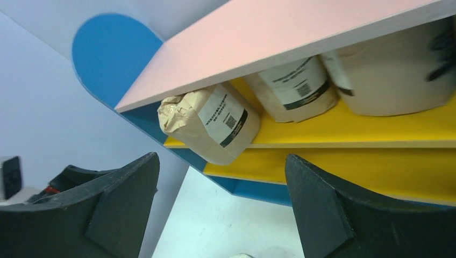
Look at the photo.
How far off are the gripper fingertips from the tan roll at (208, 116)? Tell me briefly. 14.8 cm away.
Which way, and how far, should the hand shift sideways to be centered on the yellow board at (409, 174)? Answer in a sentence. It comes to 25.1 cm right.
If the gripper moves 10 cm in the direction it points, is it still short of the yellow board at (409, 174), or not? No.
